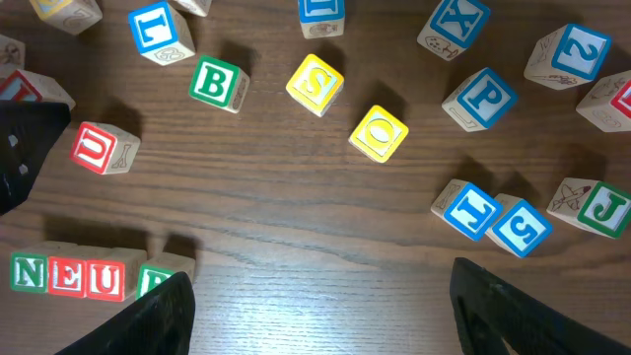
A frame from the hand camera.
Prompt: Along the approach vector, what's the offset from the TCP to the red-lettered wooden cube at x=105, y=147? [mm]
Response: Roughly 145 millimeters ahead of the tips.

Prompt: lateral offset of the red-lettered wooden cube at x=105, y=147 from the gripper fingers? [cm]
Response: 15.0 centimeters to the left to line up with the red-lettered wooden cube at x=105, y=147.

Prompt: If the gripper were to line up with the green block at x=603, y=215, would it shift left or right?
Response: It's right for the green block at x=603, y=215.

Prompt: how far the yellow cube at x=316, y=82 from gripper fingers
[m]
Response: Approximately 0.156 meters.

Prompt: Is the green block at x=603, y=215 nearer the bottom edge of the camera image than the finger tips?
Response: No.

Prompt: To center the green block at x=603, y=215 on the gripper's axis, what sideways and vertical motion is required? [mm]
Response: The in-plane displacement from the gripper axis to the green block at x=603, y=215 amounts to 191 millimeters to the right and 39 millimeters down.

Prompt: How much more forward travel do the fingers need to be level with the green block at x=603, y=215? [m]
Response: Roughly 0.109 meters.

